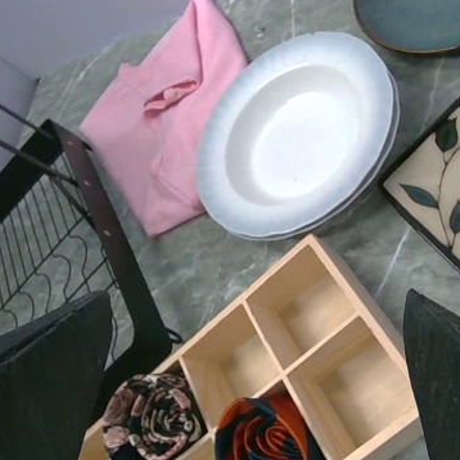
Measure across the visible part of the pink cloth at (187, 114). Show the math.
Actual size ≈ 22.7 cm
Edge pixels: (114, 182), (246, 61)
Apparent size = √((246 − 114)² + (182 − 61)²) = 179 px
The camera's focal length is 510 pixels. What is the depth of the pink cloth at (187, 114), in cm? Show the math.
Distance from the camera = focal length × actual size ÷ apparent size = 510 × 22.7 ÷ 179 = 64.7 cm
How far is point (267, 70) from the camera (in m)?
0.51
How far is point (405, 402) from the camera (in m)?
0.37
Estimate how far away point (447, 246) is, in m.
0.38
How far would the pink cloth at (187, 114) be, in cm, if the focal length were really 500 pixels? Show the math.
Distance from the camera = focal length × actual size ÷ apparent size = 500 × 22.7 ÷ 179 = 63.4 cm
